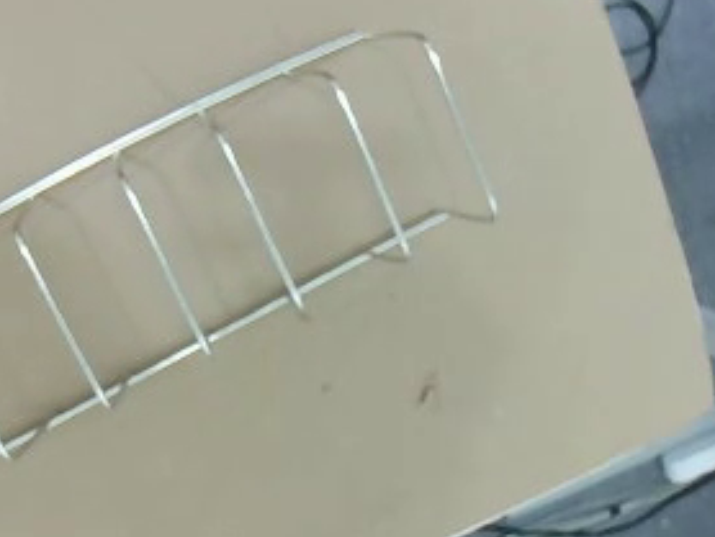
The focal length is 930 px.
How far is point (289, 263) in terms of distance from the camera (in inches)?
15.98

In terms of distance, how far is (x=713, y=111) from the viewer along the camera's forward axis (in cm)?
159.8

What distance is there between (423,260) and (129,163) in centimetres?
13.5

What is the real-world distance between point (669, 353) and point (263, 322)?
19.7 cm

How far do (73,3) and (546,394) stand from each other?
0.915 ft

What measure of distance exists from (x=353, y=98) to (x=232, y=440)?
0.160 meters

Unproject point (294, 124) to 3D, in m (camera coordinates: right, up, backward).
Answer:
(-0.027, 0.063, -0.400)

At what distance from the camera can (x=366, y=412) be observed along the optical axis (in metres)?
0.421

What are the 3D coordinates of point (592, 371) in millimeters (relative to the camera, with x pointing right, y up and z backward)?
(112, -47, -434)

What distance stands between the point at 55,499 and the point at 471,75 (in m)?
0.267

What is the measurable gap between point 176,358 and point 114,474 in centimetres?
6.0

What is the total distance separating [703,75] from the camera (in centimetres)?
158.8

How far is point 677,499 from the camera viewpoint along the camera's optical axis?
5.190 feet

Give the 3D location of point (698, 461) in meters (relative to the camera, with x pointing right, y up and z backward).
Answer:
(0.610, -0.332, -1.564)

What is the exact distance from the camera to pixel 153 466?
0.405m

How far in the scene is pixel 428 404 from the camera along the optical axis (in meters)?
0.426

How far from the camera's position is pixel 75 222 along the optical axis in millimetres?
389

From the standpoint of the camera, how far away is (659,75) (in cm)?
156.9
